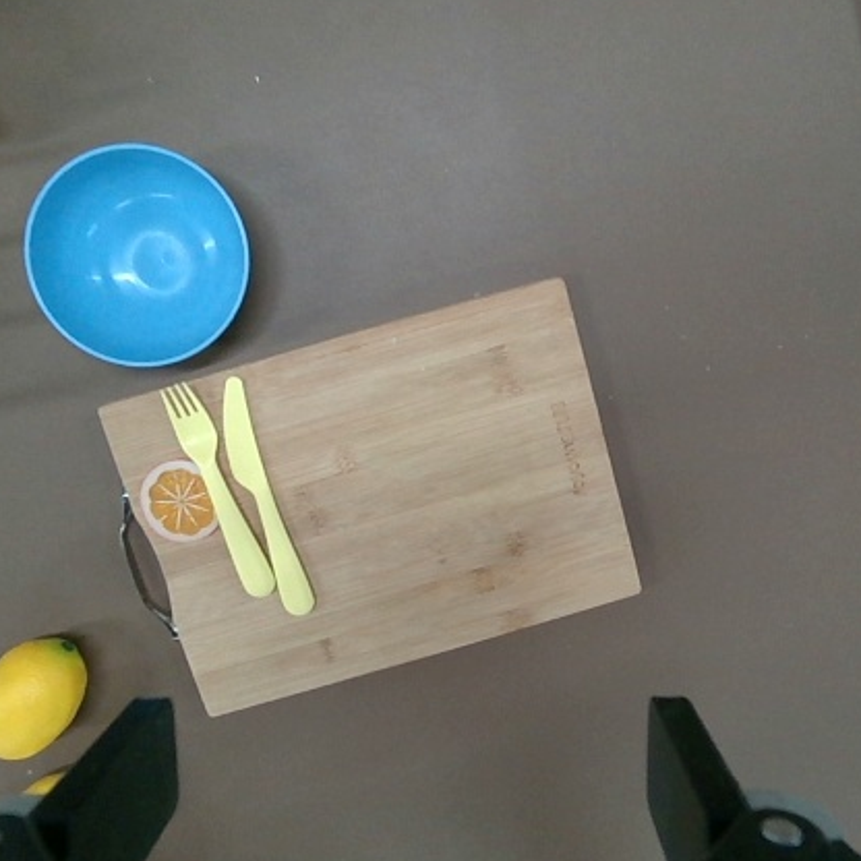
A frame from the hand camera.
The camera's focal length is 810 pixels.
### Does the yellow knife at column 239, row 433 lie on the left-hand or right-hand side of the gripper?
Left

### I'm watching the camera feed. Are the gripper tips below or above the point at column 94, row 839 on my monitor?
Above

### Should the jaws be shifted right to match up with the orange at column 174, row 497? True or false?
False

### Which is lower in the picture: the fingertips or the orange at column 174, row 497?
The fingertips

